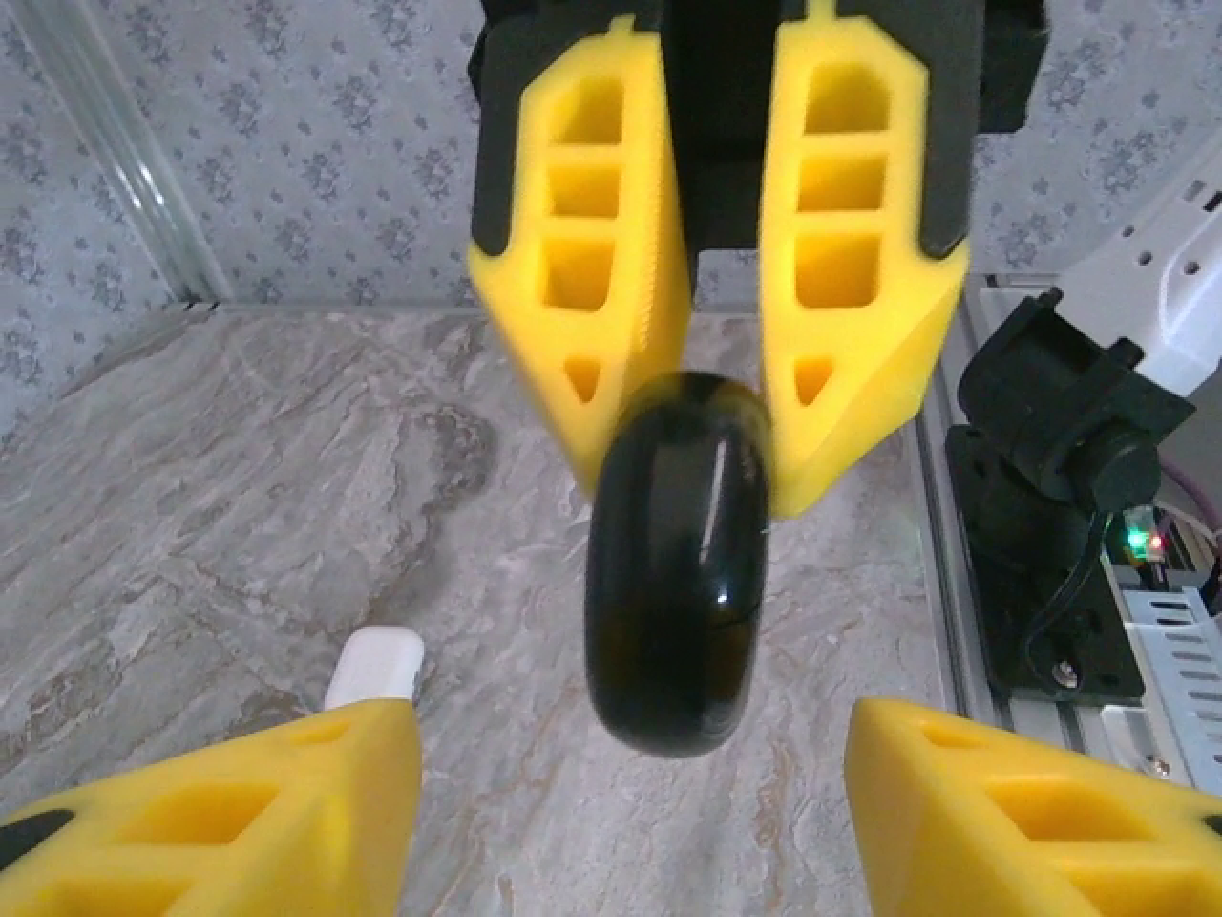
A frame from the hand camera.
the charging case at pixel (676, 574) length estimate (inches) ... 2
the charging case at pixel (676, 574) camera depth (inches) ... 3
